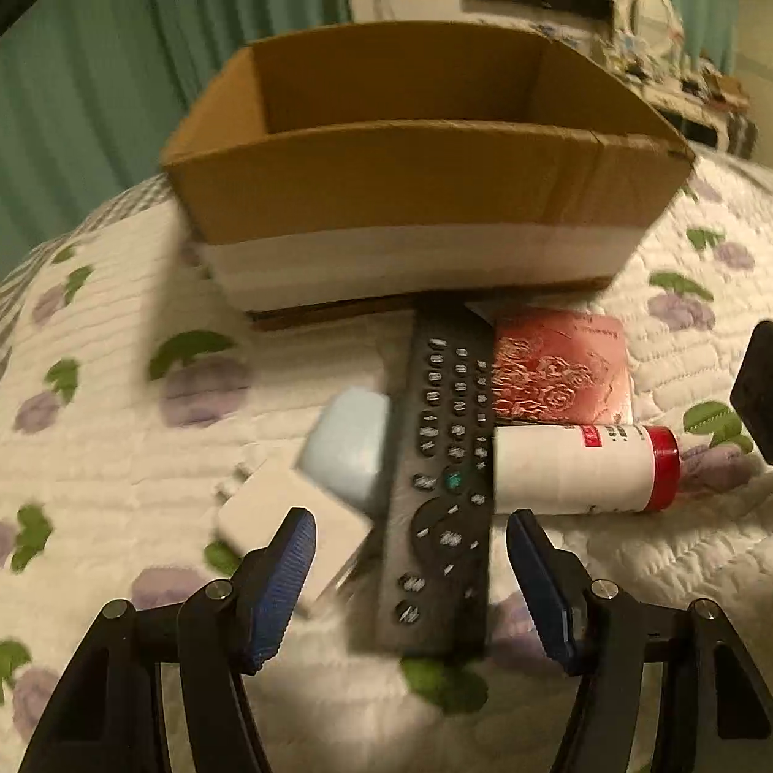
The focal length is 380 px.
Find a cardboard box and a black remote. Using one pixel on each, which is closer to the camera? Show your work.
Cardboard box: at (374, 159), depth ~ 9.5 cm
Black remote: at (436, 540), depth ~ 11.8 cm
Depths: 9.5 < 11.8
Closer to the camera: cardboard box
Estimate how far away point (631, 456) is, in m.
0.121
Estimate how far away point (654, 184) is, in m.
0.108
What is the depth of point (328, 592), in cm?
11.7
